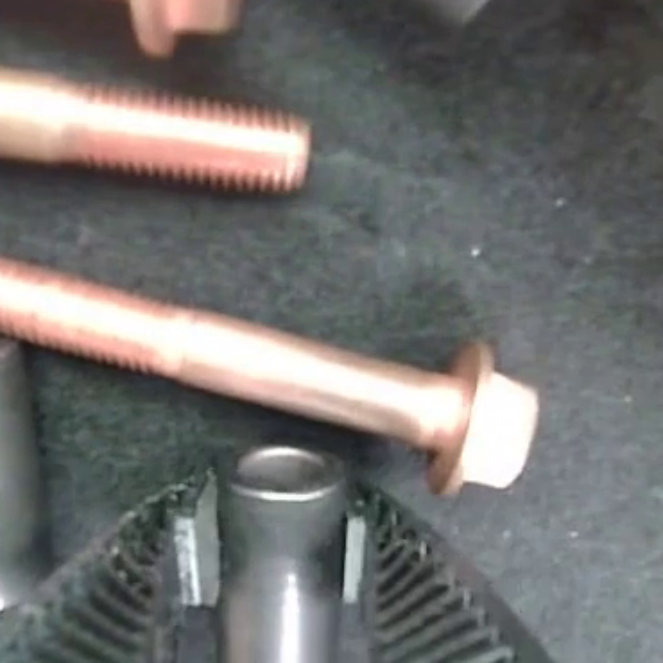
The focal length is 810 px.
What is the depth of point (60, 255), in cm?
13.3
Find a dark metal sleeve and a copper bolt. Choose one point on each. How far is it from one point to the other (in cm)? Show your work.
Dark metal sleeve: at (282, 581), depth ≈ 11.8 cm
Copper bolt: at (239, 366), depth ≈ 12.5 cm
Offset in the image plane ≈ 3.2 cm
Depth offset = 12.5 - 11.8 = 0.7 cm
Straight-line distance = √(offset in the image plane² + depth offset²) = √(3.2² + 0.7²) = 3.3 cm
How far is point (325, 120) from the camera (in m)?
0.126
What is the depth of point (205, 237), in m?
0.132
